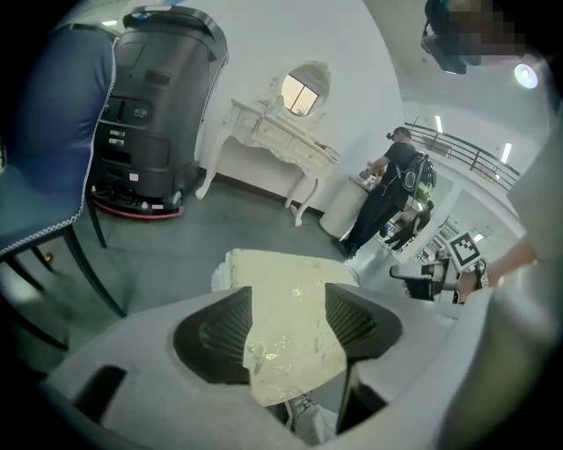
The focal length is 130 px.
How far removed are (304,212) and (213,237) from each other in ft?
4.566

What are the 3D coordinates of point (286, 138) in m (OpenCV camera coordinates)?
(0.003, -0.636, 0.890)

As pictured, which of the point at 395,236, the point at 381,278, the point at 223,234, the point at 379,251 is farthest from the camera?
the point at 395,236

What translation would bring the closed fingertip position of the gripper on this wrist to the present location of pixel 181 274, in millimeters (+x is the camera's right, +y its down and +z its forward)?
(-461, 169, 362)

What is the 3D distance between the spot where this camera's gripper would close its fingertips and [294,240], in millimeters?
1090

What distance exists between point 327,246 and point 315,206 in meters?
0.703

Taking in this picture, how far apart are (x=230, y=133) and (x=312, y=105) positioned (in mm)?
943

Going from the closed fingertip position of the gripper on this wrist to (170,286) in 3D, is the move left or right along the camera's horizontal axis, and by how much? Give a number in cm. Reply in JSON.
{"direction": "left", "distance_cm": 47.3}

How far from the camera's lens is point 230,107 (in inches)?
25.86

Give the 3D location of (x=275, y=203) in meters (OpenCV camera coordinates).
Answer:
(-0.125, -0.255, 1.643)

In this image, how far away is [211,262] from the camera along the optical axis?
613 millimetres

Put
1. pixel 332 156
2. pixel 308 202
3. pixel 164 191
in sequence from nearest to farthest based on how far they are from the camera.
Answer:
1. pixel 164 191
2. pixel 332 156
3. pixel 308 202

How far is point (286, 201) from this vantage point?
168.7 centimetres

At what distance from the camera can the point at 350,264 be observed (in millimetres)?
1378

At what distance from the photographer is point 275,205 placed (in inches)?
63.12

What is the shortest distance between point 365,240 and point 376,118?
1642 millimetres

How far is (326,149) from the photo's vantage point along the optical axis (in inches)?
39.66

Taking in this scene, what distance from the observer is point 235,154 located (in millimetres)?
1206

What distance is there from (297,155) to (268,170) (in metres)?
0.523

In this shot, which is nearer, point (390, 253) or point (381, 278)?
point (381, 278)

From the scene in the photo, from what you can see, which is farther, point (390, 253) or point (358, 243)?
point (390, 253)

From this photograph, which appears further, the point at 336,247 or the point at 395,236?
the point at 395,236

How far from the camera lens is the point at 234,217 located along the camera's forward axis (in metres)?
1.005

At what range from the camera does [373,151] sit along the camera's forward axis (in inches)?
63.38

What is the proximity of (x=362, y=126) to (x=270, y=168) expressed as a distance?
131.9cm

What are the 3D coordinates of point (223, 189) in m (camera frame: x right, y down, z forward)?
(-0.630, -0.351, 1.259)

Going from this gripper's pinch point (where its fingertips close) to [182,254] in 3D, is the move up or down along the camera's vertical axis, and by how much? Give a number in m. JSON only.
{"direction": "down", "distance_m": 0.096}
